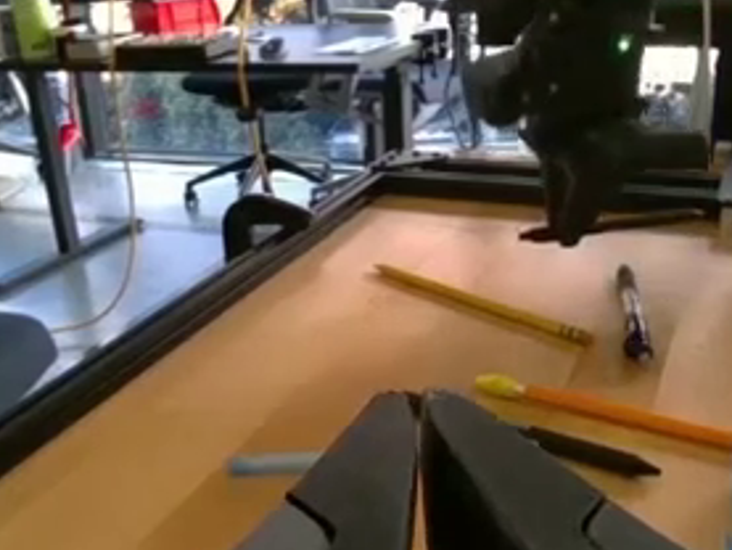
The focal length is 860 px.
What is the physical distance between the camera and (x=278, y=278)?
2.105 feet

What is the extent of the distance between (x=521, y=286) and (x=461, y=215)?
6.33 inches

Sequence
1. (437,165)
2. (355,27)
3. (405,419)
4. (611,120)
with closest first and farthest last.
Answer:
(405,419) < (611,120) < (437,165) < (355,27)

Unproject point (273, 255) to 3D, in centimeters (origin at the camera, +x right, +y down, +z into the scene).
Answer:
(-7.2, -1.5, 65.7)

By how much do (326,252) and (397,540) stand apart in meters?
0.626

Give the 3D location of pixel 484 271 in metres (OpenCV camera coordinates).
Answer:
(0.087, -0.003, 0.640)

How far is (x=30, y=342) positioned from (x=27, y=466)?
1.031 m

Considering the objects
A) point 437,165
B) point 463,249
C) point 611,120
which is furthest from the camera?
point 437,165

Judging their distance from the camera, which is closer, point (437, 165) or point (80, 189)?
point (437, 165)

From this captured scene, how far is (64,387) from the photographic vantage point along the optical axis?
0.469m

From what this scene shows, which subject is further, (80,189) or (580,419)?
(80,189)

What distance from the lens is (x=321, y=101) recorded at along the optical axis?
7.808 feet

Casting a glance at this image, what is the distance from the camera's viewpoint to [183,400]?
482 millimetres

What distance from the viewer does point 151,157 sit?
3.782 metres

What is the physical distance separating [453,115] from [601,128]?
223.3 cm

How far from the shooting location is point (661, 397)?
466mm

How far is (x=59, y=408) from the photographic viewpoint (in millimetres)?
458

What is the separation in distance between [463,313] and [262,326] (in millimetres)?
134

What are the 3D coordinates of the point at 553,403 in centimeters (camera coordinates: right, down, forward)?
(9.9, 6.8, 46.3)

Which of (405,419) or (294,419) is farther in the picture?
(294,419)

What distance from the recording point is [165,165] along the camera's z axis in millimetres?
3820

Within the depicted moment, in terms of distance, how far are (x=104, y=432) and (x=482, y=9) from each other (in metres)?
0.314

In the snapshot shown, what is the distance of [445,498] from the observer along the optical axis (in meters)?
0.088
